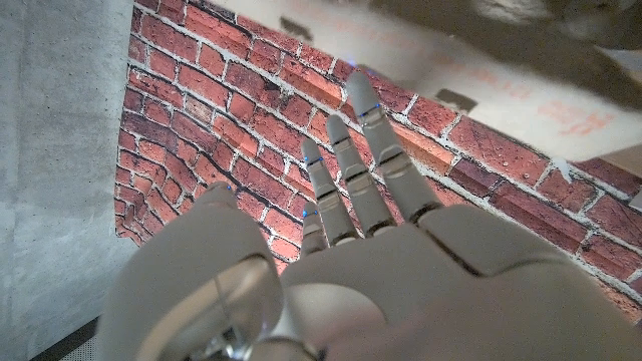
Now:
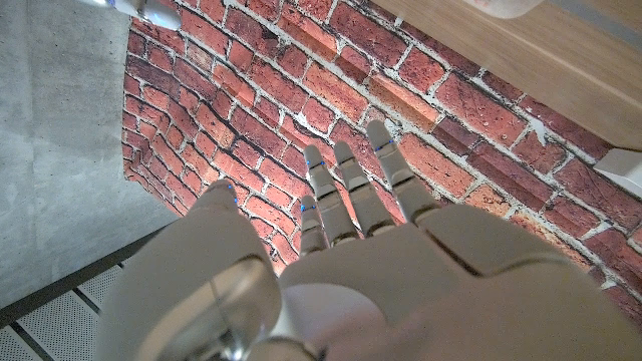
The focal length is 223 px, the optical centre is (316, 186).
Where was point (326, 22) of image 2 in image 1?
[330, 72]
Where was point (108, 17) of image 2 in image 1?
[105, 76]
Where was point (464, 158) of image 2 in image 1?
[486, 200]
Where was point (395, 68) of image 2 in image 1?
[404, 113]
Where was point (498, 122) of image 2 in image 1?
[518, 162]
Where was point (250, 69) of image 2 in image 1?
[252, 120]
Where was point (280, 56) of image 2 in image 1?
[283, 106]
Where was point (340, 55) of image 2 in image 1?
[346, 103]
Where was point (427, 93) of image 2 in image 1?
[440, 136]
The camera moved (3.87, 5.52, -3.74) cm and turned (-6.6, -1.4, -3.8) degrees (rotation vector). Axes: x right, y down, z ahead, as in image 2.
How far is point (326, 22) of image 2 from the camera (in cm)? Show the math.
Same point in image 1: (330, 72)
Lens distortion: small, but non-square pixels can throw off triangulation
Estimated depth ≈ 53.2 cm
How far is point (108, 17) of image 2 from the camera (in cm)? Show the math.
Same point in image 1: (105, 76)
Lens distortion: small, but non-square pixels can throw off triangulation
Estimated depth ≈ 73.6 cm
